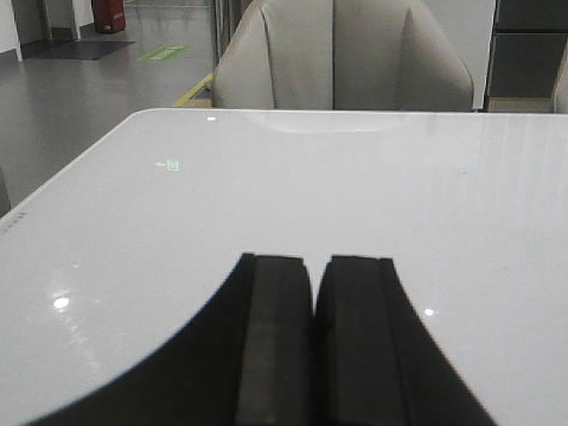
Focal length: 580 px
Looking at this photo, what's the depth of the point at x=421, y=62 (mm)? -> 1066 millimetres
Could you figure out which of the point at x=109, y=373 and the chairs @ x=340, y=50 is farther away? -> The chairs @ x=340, y=50
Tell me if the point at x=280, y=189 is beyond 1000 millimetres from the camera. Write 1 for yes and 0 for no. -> 0
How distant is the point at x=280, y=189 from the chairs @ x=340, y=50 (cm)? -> 59.8 centimetres
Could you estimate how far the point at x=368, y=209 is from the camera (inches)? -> 23.0 inches
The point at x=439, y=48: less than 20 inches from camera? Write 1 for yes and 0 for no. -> 0
